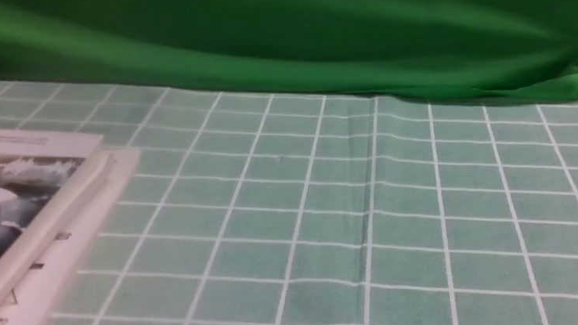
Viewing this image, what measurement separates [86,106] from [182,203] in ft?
0.547

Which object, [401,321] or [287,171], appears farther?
[287,171]

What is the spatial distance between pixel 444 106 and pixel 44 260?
12.67 inches

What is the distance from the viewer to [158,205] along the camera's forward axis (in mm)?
439

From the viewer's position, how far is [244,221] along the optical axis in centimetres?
42.4

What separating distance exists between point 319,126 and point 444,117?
0.323 feet

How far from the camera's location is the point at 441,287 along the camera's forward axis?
14.50 inches

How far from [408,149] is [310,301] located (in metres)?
0.179

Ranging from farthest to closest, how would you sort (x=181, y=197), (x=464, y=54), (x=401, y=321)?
1. (x=464, y=54)
2. (x=181, y=197)
3. (x=401, y=321)

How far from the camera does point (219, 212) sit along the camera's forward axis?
432mm

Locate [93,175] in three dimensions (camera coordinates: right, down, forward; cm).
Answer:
(-11.6, 0.8, 43.8)

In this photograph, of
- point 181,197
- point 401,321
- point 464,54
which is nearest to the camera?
point 401,321

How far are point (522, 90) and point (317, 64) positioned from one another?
0.171 metres

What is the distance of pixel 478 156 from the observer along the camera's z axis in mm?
493

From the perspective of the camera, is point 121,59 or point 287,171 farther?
point 121,59

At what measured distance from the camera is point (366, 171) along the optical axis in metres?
0.475

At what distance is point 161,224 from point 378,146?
168 millimetres

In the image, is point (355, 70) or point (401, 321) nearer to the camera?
point (401, 321)

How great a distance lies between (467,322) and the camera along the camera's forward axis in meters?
0.344

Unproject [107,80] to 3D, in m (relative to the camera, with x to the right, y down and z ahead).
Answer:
(-0.149, -0.067, 0.609)

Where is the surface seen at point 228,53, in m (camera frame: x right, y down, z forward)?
(-0.051, -0.092, 0.615)

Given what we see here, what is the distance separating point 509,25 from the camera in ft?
1.896

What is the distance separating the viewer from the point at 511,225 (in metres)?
0.419
